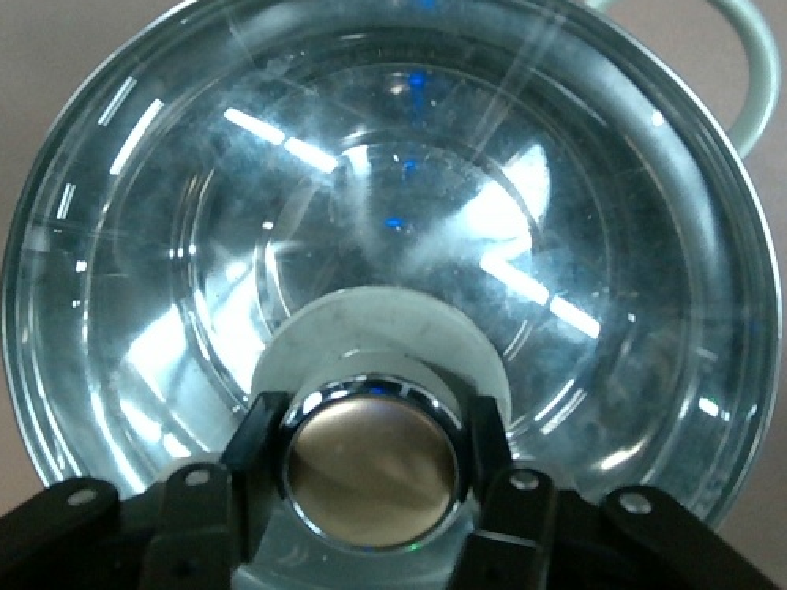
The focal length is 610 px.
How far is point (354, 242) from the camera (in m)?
0.29
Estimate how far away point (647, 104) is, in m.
0.18
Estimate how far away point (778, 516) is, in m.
0.35
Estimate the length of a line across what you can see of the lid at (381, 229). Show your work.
Actual size ≈ 23.2 cm
Endpoints: (16, 212), (769, 248)
Apparent size = √((769 − 16)² + (248 − 212)²) = 754 px
